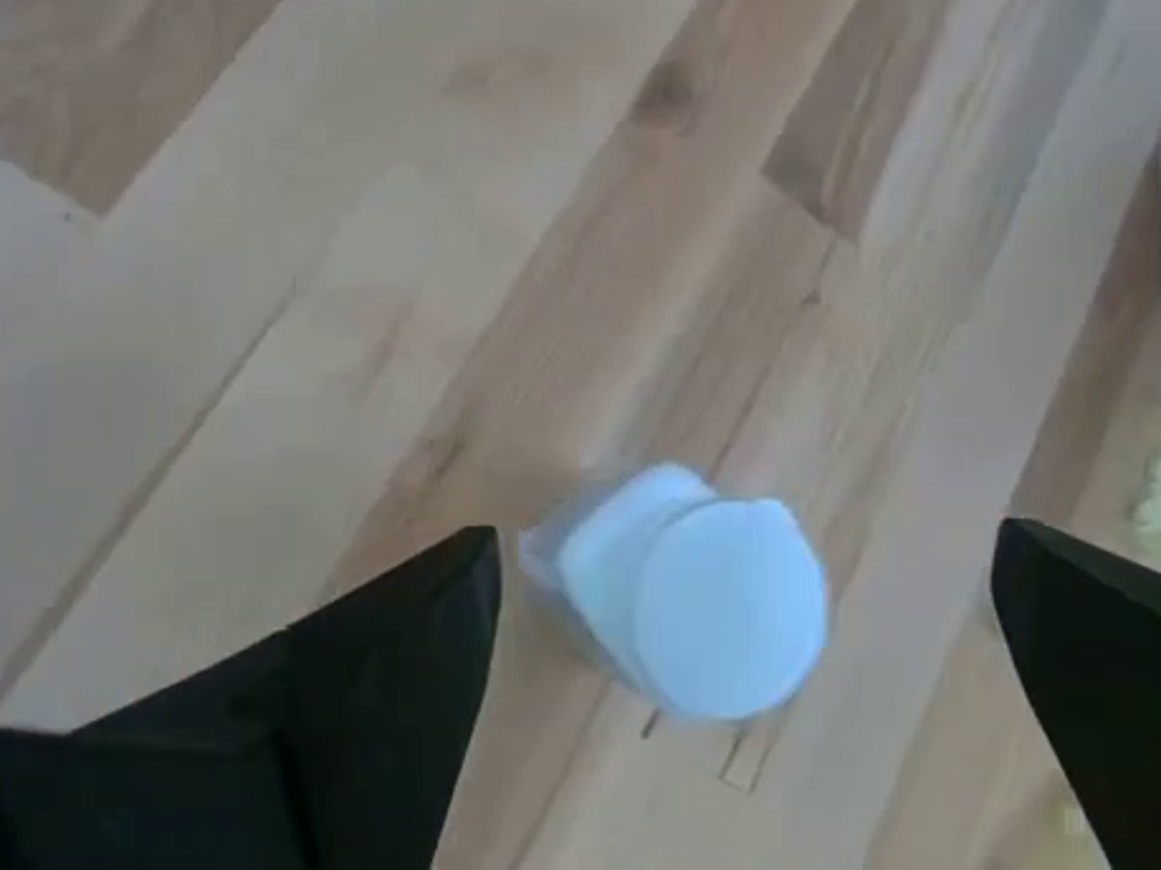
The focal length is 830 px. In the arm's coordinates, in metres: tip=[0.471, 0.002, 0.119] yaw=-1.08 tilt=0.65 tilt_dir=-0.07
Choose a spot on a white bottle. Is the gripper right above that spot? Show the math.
White bottle: at (686, 593)
Going straight down, the gripper lands at: (650, 565)
Gap right in the image ≈ 0.007 m
Gap up in the image ≈ -0.005 m
Image right, in the arm's axes = (cos(yaw), sin(yaw)) = (cos(-1.08), sin(-1.08)) = (0.471, -0.882)
Image up, in the arm's axes = (-sin(yaw), cos(yaw)) = (0.882, 0.471)
Move = gap right × image right + gap up × image up = 0.007 × (0.471, -0.882) + (-0.005) × (0.882, 0.471) = (-0.001, -0.009) m
Target = tip + move = (0.471, 0.002) + (-0.001, -0.009) = (0.470, -0.007) m
Length of the move = √((-0.001)² + (-0.009)²) = 0.009 m
Lined up (within 0.02 m)? 0.009 < 0.02, so yes
